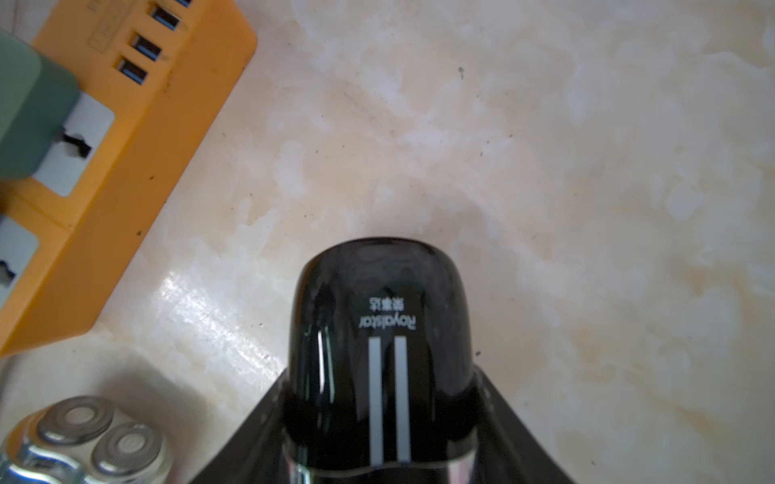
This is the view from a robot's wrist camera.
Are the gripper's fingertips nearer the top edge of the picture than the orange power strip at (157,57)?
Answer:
No
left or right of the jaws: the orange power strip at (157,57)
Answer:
Left
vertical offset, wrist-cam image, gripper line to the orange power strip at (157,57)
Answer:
Up: 97 mm
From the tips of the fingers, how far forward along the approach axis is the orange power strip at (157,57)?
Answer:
About 51 mm
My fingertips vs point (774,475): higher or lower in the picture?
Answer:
Higher
